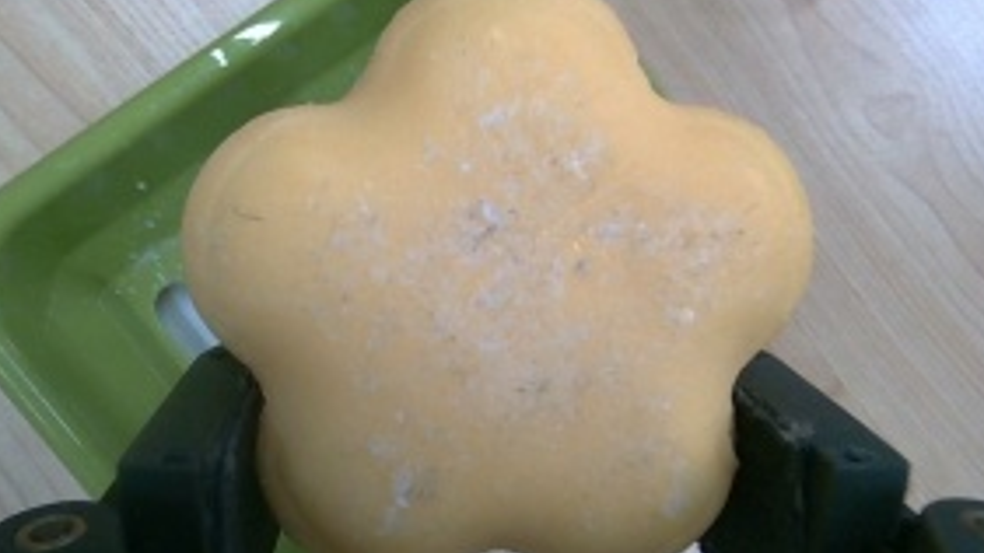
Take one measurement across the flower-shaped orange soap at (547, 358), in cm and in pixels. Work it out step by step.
Physical size ≈ 5.2 cm
Edges: (349, 96), (686, 543)
Size in the image = √((686 − 349)² + (543 − 96)²) = 560 px
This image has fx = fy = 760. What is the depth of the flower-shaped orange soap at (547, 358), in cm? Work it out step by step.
Distance from the camera = focal length × physical size ÷ size in the image = 760 × 5.2 ÷ 560 = 7.1 cm
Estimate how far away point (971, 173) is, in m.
0.19
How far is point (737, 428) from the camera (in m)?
0.08
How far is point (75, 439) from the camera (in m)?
0.12
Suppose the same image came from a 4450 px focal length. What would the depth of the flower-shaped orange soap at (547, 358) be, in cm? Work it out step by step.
Distance from the camera = focal length × physical size ÷ size in the image = 4450 × 5.2 ÷ 560 = 41.3 cm
